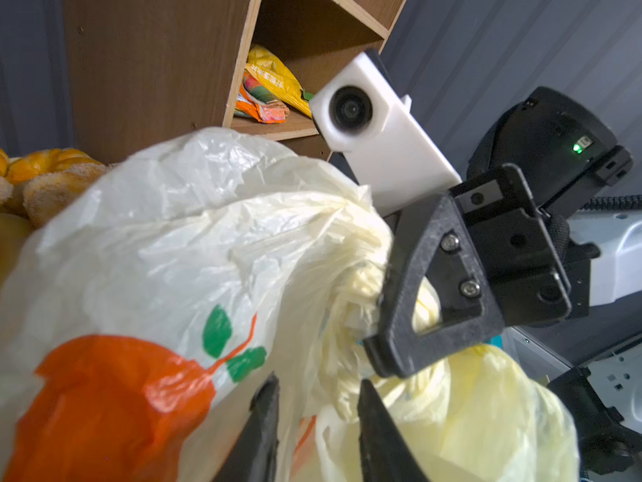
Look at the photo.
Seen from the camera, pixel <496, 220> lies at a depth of 5.1 inches.
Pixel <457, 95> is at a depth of 20.3 inches.
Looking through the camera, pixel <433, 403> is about 4.0 inches away.
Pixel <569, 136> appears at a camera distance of 6.5 inches.
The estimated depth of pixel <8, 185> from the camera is 10.2 inches.
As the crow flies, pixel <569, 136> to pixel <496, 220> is 3.5 inches.
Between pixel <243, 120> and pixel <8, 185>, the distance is 9.4 inches.
